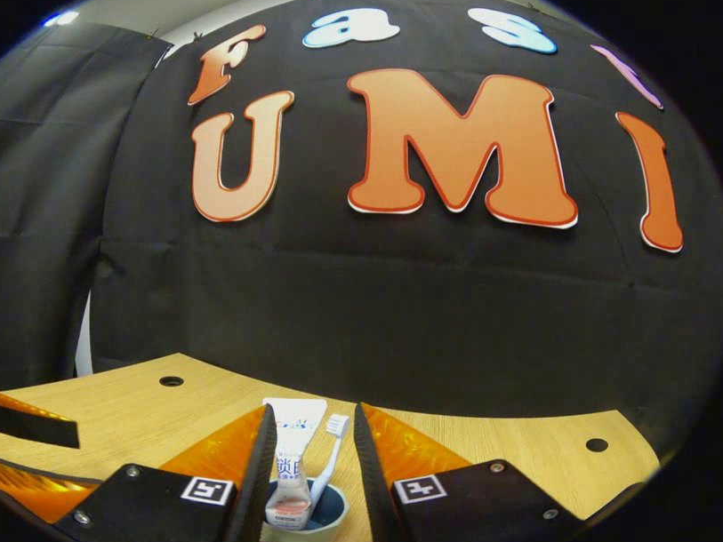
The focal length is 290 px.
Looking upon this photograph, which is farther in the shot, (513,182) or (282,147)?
(282,147)

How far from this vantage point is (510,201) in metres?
0.37

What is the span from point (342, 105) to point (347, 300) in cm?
40.5

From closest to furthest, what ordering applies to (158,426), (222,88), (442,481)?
(442,481) → (158,426) → (222,88)

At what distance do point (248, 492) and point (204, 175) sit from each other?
70.4cm

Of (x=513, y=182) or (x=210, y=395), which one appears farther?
(x=210, y=395)

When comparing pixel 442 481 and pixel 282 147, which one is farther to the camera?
pixel 282 147

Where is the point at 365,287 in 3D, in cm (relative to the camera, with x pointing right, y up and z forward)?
(0.6, -3.0, 46.4)

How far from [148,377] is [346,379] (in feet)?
1.53

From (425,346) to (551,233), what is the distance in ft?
0.94

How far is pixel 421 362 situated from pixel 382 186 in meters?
0.33

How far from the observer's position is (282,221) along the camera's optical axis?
50.2 centimetres

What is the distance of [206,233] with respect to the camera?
577 millimetres

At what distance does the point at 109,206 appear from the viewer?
56.2 cm

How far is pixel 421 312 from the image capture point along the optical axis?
43.8 cm

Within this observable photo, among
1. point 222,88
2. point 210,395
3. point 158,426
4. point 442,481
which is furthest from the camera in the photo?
point 222,88

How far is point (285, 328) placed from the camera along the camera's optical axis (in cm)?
52.3

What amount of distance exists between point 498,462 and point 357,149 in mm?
485

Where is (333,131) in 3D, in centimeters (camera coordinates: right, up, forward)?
(-4.0, 28.6, 45.2)

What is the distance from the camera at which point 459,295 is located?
41.6 centimetres

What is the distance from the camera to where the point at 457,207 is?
39.9cm

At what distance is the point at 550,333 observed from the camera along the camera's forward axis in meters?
0.37

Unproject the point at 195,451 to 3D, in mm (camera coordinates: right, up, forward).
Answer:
(-61, -81, 75)
